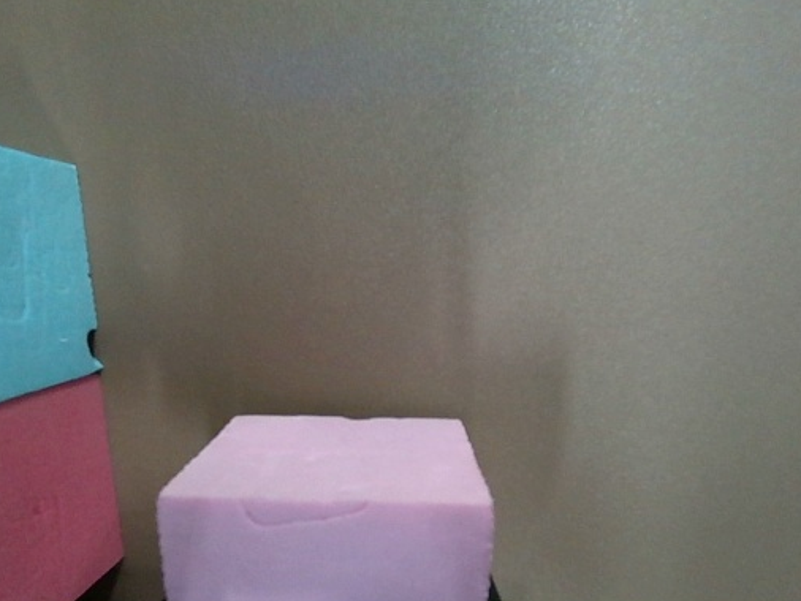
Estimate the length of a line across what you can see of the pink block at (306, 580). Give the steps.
True size ≈ 6.1 cm
Opposite edges: (165, 580), (488, 580)
Size in the image = 488 − 165 = 323 px
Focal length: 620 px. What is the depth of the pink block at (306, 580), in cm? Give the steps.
Depth = focal length × true size ÷ size in the image = 620 × 6.1 ÷ 323 = 11.7 cm
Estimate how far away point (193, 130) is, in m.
0.17
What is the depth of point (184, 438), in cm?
18.2
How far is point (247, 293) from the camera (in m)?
0.17
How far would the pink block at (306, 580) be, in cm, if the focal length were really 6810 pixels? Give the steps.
Depth = focal length × true size ÷ size in the image = 6810 × 6.1 ÷ 323 = 128.6 cm
